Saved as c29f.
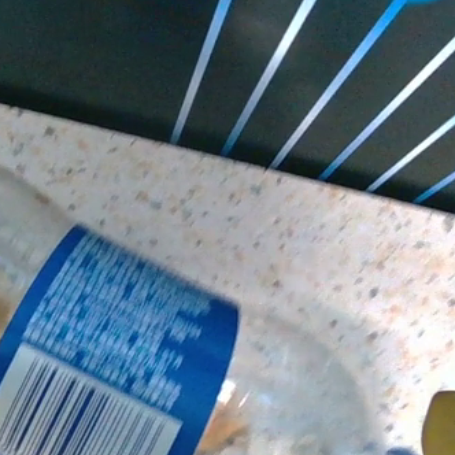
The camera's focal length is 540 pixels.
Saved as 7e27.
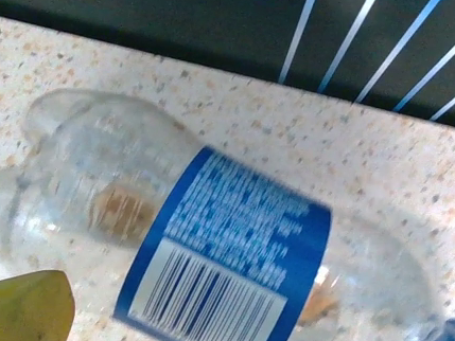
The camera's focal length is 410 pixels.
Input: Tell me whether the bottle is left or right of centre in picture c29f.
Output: left
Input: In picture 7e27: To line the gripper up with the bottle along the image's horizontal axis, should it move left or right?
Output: left
